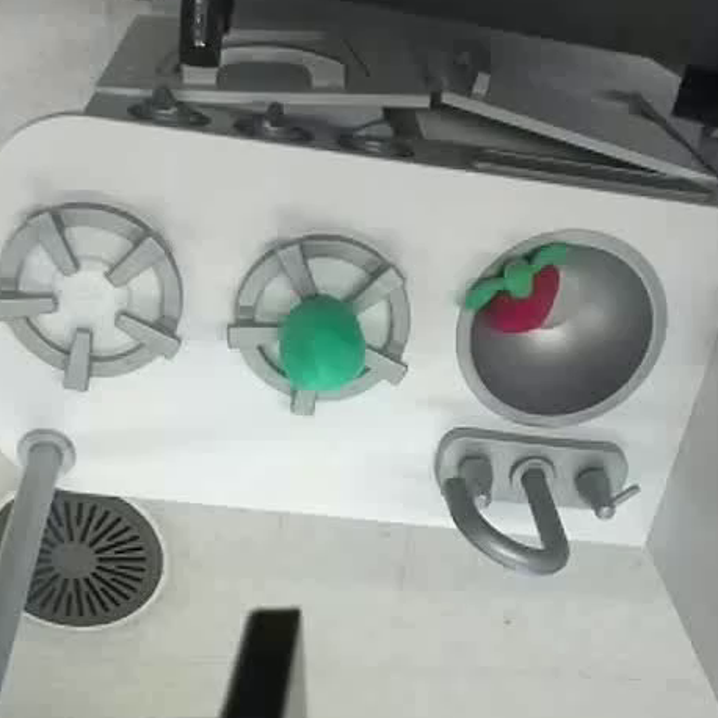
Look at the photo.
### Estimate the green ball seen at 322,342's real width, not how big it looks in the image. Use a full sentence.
The breadth of the green ball seen at 322,342 is about 2.4 inches.

